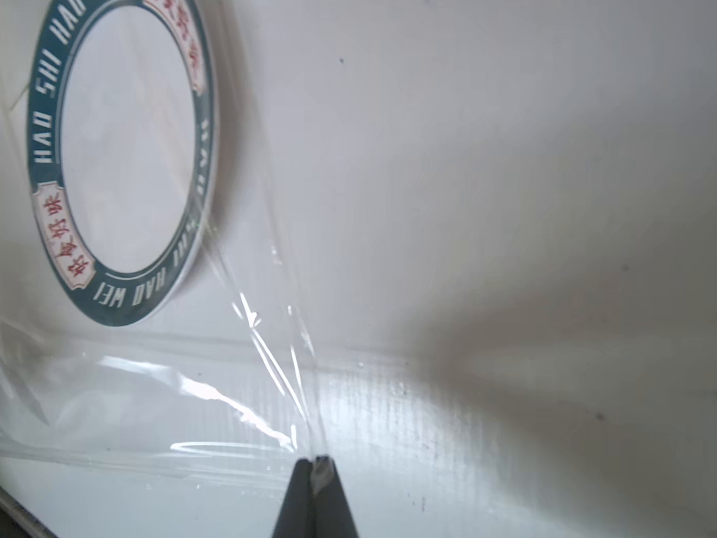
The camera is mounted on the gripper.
### In this picture, how far from the camera is pixel <354, 248> (cm)?
12.8

### From where this photo was taken, how far away is pixel <456, 19> (cm)?
11.2

### I'd like to know the distance between pixel <354, 248> and pixel <679, 225>. (in cm)
8.4

### If you stretched a string from pixel <256, 460> straight to pixel <326, 415>, how long would it be (cm)?
4.6

### depth from camera for pixel <362, 225>
(in cm)
12.6

### Distance from pixel <456, 19> to pixel <362, 225> (cm)?
6.3

